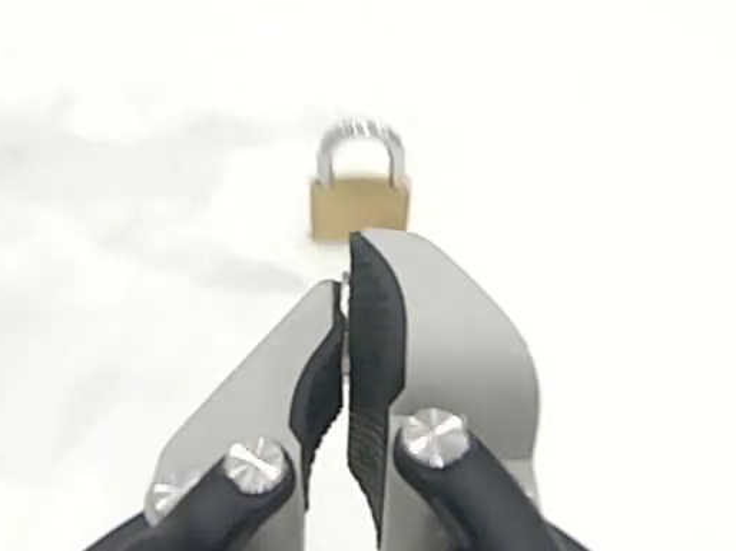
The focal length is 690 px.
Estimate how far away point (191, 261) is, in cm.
31.1
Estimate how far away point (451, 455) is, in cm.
8.5
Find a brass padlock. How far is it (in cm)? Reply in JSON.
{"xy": [344, 202], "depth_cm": 30.4}
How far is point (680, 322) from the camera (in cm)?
28.3
